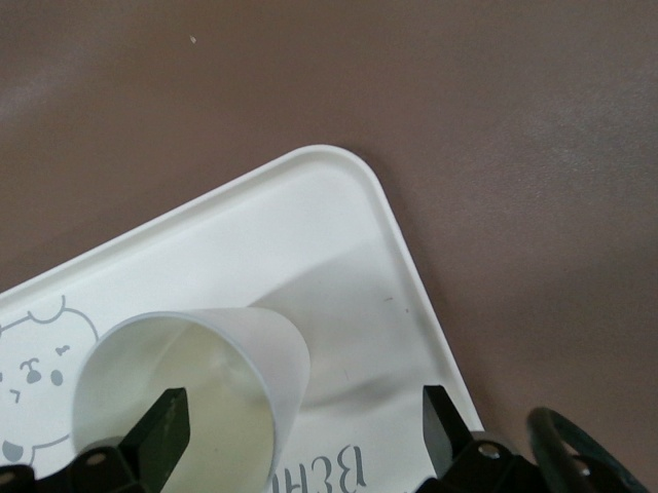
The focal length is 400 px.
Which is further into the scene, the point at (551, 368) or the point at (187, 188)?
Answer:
The point at (187, 188)
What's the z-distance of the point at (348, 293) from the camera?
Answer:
Approx. 20.2 centimetres
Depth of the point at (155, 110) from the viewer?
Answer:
Approx. 22.6 centimetres
